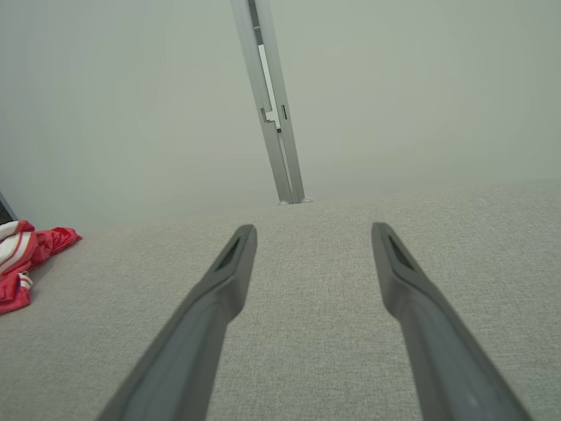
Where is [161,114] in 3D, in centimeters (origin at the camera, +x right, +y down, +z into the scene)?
(-31.6, -25.6, 79.1)

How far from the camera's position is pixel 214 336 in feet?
0.243

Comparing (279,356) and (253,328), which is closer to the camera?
(279,356)

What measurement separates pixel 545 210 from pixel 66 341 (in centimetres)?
58.3

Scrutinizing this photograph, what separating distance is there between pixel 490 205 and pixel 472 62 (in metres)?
0.407

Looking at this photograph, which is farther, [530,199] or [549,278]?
[530,199]

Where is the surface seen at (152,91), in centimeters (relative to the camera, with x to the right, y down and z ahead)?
(-33.1, -30.8, 76.7)

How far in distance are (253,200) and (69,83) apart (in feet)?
1.914

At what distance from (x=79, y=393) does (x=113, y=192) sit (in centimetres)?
79.7

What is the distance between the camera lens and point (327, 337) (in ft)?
0.805

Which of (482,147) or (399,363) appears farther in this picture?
(482,147)

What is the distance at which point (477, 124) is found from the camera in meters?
0.645

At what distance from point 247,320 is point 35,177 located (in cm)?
104.7

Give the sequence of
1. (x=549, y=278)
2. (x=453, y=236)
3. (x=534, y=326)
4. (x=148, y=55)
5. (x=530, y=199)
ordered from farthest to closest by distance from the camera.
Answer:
1. (x=148, y=55)
2. (x=530, y=199)
3. (x=453, y=236)
4. (x=549, y=278)
5. (x=534, y=326)

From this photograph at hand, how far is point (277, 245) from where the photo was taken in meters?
0.384

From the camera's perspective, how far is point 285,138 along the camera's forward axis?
75.5 cm

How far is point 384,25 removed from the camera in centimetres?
59.6

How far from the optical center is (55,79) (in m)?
0.802

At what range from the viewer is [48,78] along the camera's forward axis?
80.4 centimetres

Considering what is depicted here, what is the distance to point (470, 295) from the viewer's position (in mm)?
248

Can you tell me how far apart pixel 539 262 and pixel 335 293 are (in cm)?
20.5

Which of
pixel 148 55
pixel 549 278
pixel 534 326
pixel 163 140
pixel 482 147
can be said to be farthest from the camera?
pixel 163 140

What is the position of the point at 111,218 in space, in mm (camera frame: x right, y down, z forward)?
(-556, 26, 990)
